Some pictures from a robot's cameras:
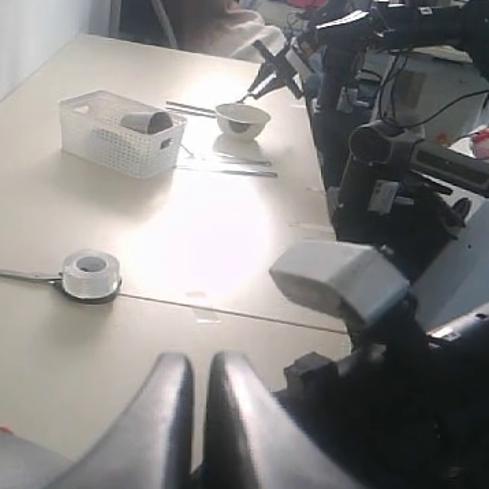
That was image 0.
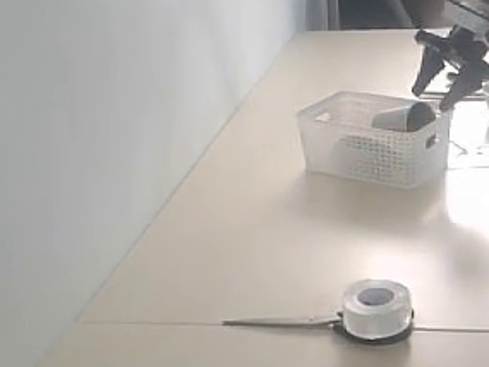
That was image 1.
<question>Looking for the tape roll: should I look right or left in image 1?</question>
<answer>right</answer>
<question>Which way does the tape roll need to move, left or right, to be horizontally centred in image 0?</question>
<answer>right</answer>
